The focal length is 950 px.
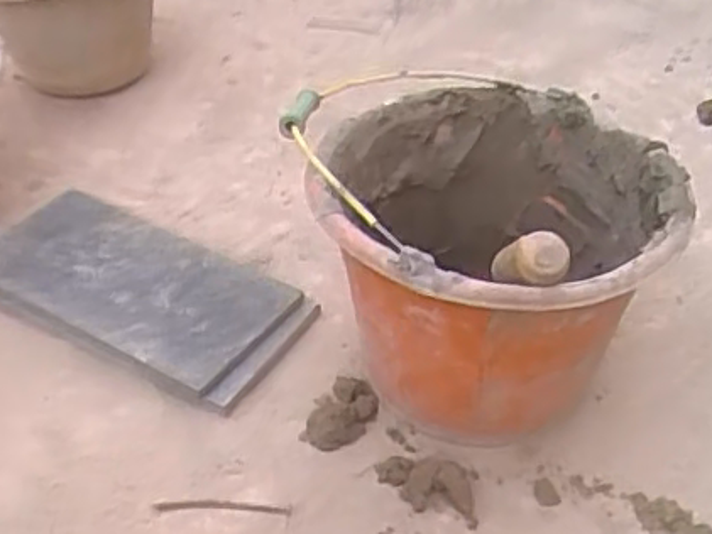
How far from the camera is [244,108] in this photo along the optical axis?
1170 mm

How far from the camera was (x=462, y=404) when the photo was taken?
73.0 centimetres

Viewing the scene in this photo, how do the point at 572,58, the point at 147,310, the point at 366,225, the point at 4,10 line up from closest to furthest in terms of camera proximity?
1. the point at 366,225
2. the point at 147,310
3. the point at 4,10
4. the point at 572,58

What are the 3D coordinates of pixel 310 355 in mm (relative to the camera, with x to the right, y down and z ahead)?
(-41, 79, 843)

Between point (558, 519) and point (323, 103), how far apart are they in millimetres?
383

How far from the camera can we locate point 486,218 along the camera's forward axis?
0.85 meters

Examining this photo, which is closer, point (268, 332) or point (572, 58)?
point (268, 332)

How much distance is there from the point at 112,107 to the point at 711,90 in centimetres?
76.3

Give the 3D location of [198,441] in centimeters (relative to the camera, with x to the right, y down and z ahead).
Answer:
(-12.6, 14.0, 75.9)

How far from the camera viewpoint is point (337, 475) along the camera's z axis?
0.74m

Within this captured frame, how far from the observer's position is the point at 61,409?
796 millimetres

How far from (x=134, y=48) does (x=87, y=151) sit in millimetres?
167

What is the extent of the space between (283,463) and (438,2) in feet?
3.02

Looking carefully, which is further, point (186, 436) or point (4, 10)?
point (4, 10)

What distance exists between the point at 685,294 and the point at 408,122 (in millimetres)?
318

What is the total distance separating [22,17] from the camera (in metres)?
1.19

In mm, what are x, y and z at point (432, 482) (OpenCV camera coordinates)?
(58, 164, 721)

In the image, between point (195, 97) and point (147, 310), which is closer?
point (147, 310)

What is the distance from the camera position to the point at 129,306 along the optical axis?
0.86m

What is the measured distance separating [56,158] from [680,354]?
2.361 feet

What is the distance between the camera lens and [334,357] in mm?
846

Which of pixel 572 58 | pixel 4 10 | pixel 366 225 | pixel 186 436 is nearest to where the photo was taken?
pixel 366 225

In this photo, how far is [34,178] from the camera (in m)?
1.09
